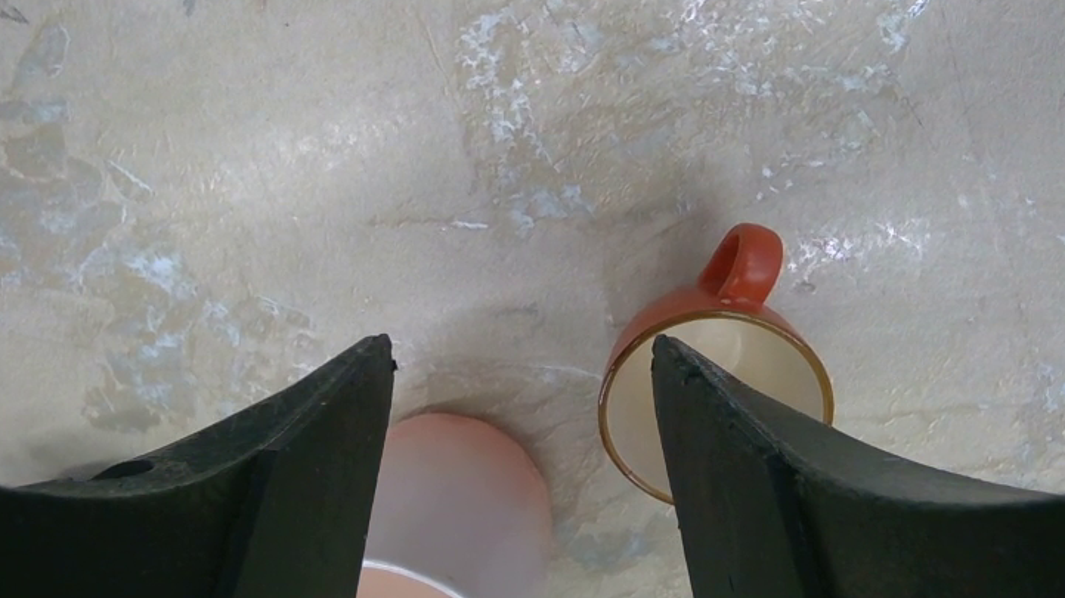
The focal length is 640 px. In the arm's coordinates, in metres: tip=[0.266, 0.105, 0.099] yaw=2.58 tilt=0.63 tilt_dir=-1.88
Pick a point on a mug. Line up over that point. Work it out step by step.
Mug: at (711, 315)
Spot straight below the gripper: (563, 295)
Error right in the image ≈ 0.046 m
Error up in the image ≈ 0.010 m (measured parallel to the ground, though from here the point appears below the landing spot)
Image right, in the arm's axes = (cos(yaw), sin(yaw)) = (cos(2.58), sin(2.58)) = (-0.846, 0.533)
Image up, in the arm's axes = (-sin(yaw), cos(yaw)) = (-0.533, -0.846)
Move = error right × image right + error up × image up = 0.046 × (-0.846, 0.533) + 0.010 × (-0.533, -0.846) = (-0.044, 0.016) m
New position = tip + move = (0.266, 0.105) + (-0.044, 0.016) = (0.222, 0.121) m
Length of the move = √((-0.044)² + 0.016²) = 0.047 m
Lined up to begin with (within 0.02 m)? 0.047 ≥ 0.02, so no
